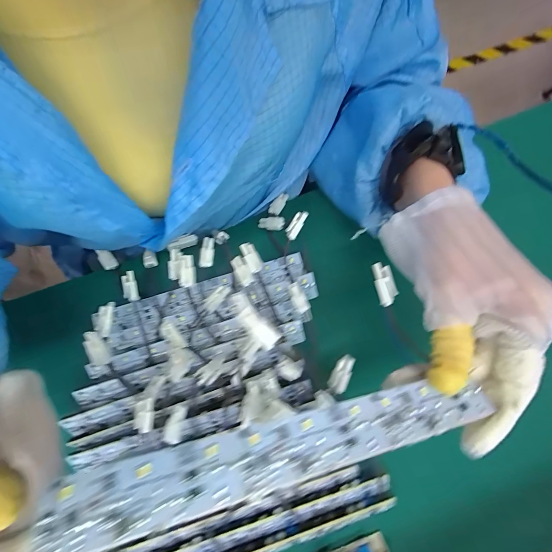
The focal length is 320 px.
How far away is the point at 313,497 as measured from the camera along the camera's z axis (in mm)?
244

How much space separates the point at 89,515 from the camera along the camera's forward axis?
101mm

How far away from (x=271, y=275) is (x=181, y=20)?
0.19m

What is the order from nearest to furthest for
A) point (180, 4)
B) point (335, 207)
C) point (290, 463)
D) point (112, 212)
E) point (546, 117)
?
point (290, 463), point (180, 4), point (112, 212), point (335, 207), point (546, 117)

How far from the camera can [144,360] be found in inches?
10.64

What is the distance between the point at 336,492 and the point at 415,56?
36.3 centimetres

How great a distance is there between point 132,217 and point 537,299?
0.22 meters

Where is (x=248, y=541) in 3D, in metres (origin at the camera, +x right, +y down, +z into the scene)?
(-0.021, 0.202, 0.241)

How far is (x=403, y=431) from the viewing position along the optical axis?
5.57 inches

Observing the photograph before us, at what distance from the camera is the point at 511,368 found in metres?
0.16

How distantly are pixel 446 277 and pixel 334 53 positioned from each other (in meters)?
0.18

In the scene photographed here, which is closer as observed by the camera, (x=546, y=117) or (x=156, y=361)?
(x=156, y=361)

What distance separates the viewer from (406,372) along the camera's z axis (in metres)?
0.18

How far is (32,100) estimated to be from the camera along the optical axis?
0.13 meters

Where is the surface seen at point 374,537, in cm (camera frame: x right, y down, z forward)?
(7.8, 20.8, 25.2)

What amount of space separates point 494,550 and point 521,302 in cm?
38.4

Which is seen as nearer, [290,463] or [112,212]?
[290,463]

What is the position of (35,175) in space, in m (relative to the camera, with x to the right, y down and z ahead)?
(-0.124, -0.052, 0.163)

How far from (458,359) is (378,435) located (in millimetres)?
60

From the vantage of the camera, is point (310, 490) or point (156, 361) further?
point (156, 361)

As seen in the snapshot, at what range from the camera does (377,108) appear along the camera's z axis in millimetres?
230

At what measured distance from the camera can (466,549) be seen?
377 millimetres

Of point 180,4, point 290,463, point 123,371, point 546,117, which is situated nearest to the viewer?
point 290,463
